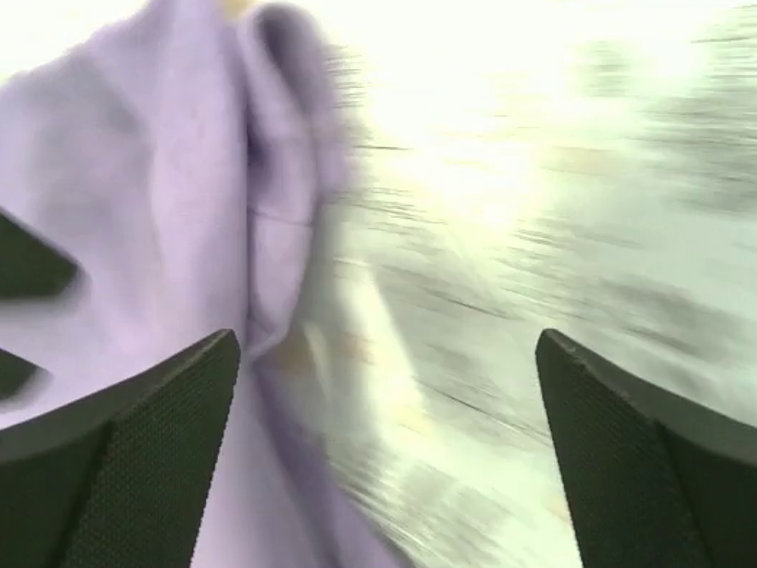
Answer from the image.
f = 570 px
Looking at the image, is the cloth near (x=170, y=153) situated on the gripper's left or right?
=> Left.
